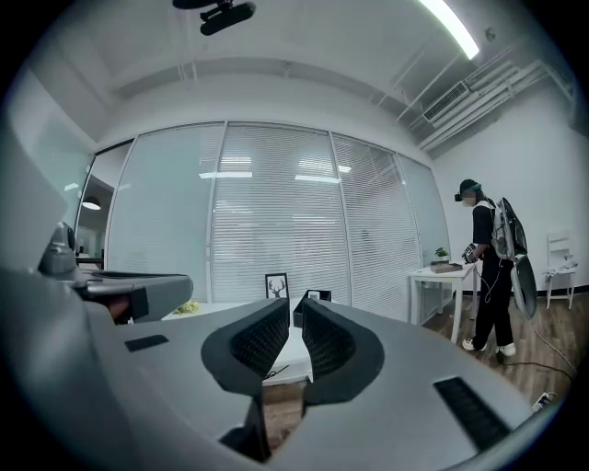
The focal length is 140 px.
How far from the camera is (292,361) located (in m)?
0.392

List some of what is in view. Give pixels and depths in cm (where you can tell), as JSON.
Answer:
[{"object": "box", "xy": [318, 295], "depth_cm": 61.1}, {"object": "person", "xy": [489, 275]}]

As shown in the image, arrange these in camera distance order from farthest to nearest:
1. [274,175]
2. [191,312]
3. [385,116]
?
[385,116]
[274,175]
[191,312]

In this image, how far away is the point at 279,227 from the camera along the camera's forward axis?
1.054 metres

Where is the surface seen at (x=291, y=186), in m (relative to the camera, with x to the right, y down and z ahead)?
(-0.029, -0.388, 1.135)

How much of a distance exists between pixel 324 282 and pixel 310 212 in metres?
0.576

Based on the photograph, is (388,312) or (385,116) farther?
(385,116)

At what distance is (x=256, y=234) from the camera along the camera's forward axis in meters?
1.008

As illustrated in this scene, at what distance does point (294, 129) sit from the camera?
1270mm

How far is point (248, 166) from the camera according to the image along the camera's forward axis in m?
1.084

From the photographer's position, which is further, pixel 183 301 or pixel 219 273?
pixel 219 273

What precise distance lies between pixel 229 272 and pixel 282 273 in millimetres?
383

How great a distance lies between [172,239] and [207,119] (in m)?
1.257

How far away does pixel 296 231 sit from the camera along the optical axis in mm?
1078

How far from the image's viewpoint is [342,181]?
1.264 m

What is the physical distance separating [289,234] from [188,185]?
925 millimetres

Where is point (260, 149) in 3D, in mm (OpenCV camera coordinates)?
(-307, -755, 1139)

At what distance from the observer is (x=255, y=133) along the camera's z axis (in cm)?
115.8
